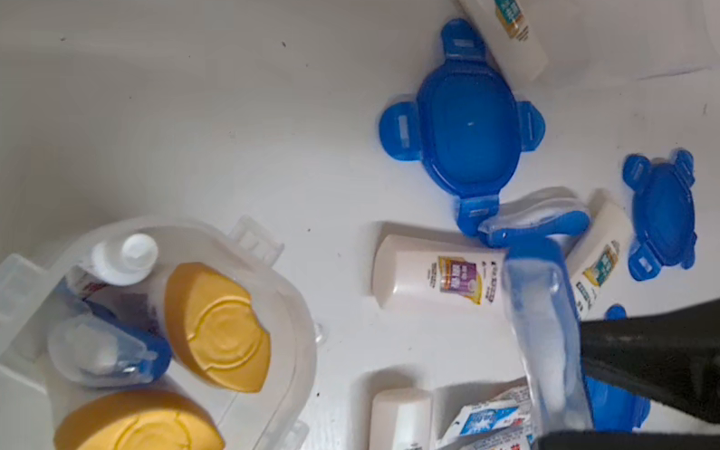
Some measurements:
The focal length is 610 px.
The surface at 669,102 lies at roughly 19.5 in from the camera.
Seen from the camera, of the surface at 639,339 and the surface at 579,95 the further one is the surface at 579,95.
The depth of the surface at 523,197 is 16.3 in.
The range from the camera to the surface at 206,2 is 12.2 in.
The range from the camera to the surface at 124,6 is 11.6 in.
